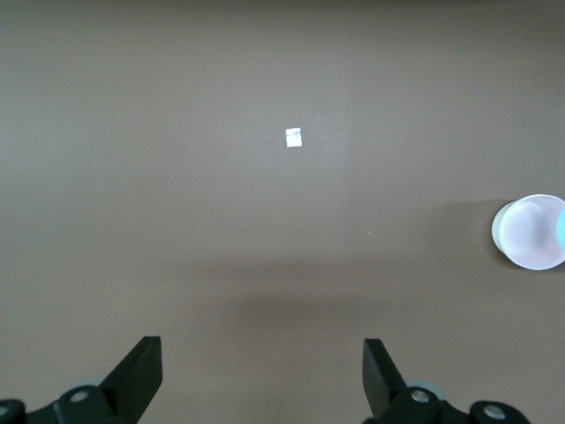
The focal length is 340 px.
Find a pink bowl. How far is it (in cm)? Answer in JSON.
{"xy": [531, 231], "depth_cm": 57.1}
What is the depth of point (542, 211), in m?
0.562
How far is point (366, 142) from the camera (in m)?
0.577
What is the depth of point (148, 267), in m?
0.611
